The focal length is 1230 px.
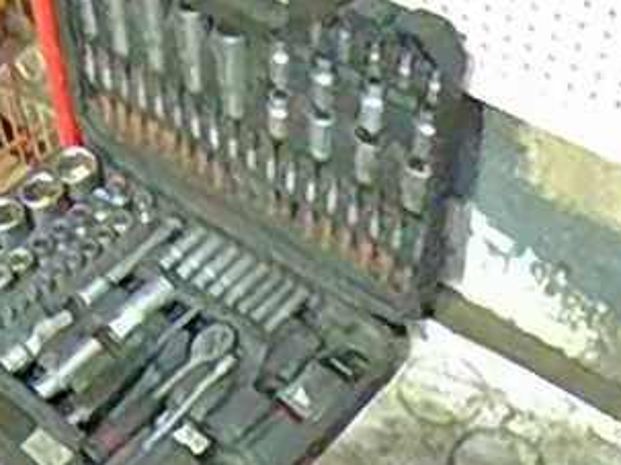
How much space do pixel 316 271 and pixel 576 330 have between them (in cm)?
21.2

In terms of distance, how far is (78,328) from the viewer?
98.1cm

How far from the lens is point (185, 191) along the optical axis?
1066 millimetres

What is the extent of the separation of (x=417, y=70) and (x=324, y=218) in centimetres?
19.7

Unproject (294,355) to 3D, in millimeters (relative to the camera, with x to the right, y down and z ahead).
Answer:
(-13, 97, 965)

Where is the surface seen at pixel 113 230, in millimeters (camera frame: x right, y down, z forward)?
(-169, -2, 1044)

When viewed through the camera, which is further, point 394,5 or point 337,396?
point 337,396

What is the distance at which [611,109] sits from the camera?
77.7cm

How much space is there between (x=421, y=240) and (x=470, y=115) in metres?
0.106

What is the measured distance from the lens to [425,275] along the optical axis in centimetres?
101.3

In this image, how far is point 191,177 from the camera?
105.9cm

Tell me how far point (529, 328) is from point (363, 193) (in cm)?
19.4

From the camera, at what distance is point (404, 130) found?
860mm

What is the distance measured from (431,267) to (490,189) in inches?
4.16

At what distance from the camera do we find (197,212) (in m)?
1.058

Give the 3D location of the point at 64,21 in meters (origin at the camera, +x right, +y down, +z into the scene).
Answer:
(-0.221, -0.190, 1.095)

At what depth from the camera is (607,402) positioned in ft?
3.292

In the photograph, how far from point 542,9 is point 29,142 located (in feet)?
2.072

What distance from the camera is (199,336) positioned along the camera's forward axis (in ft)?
3.174
